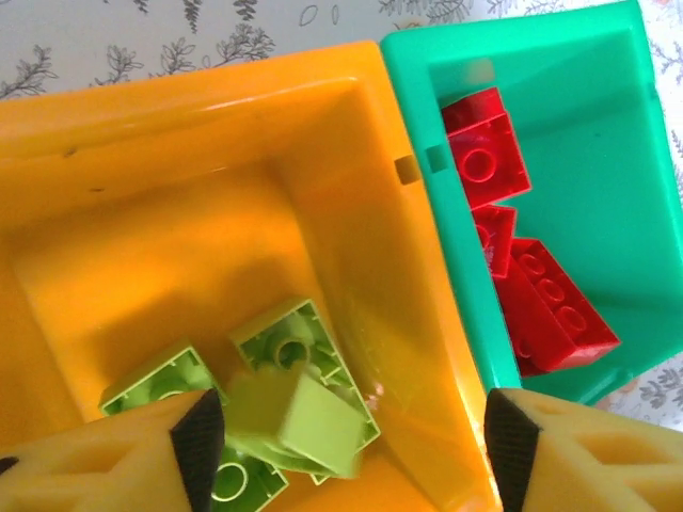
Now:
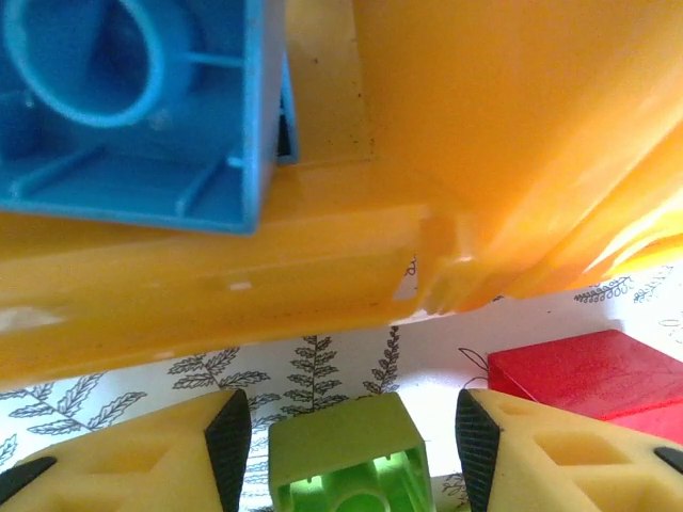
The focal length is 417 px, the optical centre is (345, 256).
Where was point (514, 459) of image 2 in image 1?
on the gripper
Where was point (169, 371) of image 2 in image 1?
out of view
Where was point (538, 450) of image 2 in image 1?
on the gripper
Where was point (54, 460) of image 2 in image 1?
on the gripper
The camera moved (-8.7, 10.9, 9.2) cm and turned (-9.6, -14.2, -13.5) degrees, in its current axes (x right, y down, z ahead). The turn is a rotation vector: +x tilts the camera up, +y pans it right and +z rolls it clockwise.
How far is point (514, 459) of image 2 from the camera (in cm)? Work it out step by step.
Match in image 1: it moves with the camera, so can't triangulate
Depth ≈ 6.4 cm
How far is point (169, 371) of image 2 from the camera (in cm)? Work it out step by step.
Match in image 1: out of view, so can't triangulate
Depth ≈ 9.4 cm
